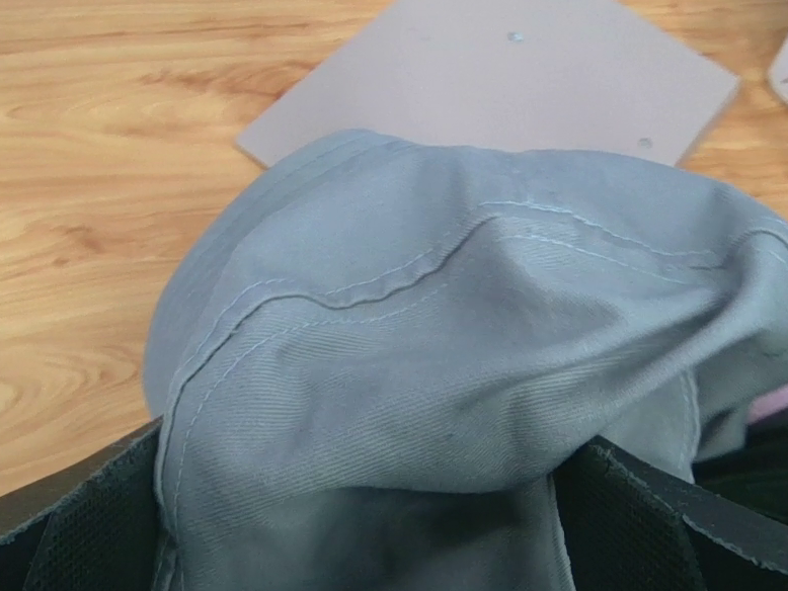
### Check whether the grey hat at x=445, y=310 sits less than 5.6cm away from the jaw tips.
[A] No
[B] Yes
[B]

